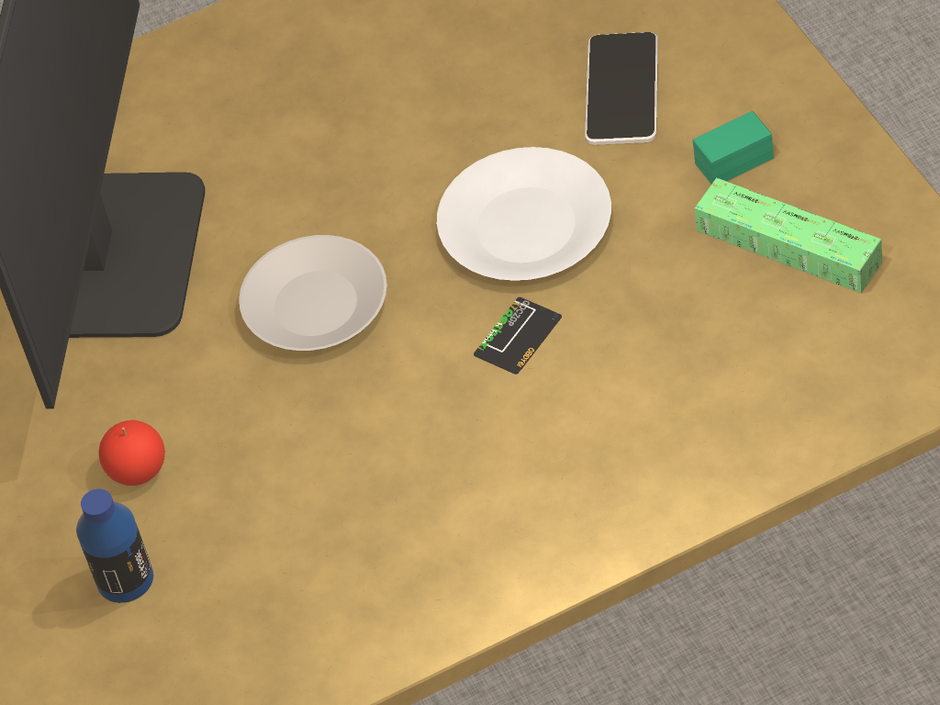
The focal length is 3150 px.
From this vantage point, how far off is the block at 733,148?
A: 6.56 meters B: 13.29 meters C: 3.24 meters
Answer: C
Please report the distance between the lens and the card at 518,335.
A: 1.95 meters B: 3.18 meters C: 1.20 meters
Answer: B
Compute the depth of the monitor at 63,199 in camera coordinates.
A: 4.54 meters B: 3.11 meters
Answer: B
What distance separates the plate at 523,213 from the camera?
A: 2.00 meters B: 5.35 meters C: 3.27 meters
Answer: C
